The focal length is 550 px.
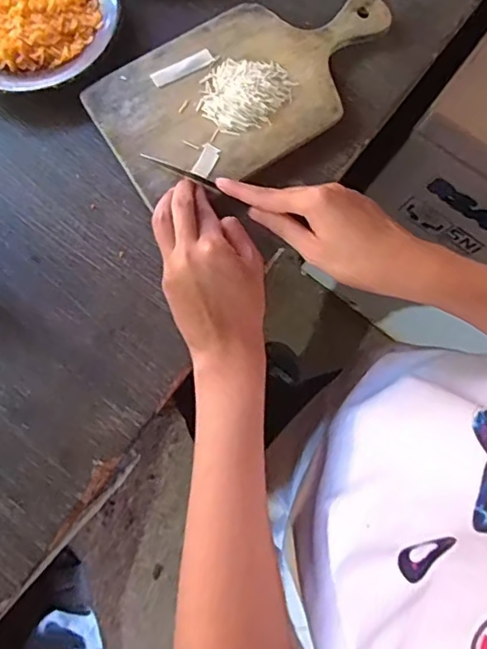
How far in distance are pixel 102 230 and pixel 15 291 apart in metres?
0.092

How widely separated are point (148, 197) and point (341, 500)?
28.6cm

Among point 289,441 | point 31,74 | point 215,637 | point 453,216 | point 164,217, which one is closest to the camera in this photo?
point 215,637

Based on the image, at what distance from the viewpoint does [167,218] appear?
0.430 meters

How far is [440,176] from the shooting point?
0.740 metres

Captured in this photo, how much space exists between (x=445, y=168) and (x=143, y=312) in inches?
18.62

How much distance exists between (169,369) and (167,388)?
0.048 ft

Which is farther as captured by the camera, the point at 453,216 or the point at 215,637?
the point at 453,216

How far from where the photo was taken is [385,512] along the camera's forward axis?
377 mm

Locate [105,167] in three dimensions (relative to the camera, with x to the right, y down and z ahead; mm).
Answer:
(-130, -149, 485)

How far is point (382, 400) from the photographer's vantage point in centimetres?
44.1

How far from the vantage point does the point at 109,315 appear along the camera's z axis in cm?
47.2

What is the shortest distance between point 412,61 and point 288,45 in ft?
0.435

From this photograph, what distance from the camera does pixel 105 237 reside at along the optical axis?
481 millimetres

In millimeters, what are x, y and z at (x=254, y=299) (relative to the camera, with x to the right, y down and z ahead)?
(7, -23, 440)

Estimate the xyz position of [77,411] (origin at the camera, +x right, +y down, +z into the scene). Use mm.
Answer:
(-138, 67, 462)

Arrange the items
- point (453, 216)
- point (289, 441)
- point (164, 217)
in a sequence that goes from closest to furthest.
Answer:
point (164, 217)
point (289, 441)
point (453, 216)

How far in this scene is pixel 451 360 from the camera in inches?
18.73

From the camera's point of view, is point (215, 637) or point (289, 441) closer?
point (215, 637)

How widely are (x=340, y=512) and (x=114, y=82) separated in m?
0.407

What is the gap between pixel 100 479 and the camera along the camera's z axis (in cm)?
46.3

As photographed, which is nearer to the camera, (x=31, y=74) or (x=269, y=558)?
(x=269, y=558)

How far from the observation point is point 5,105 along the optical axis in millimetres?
484
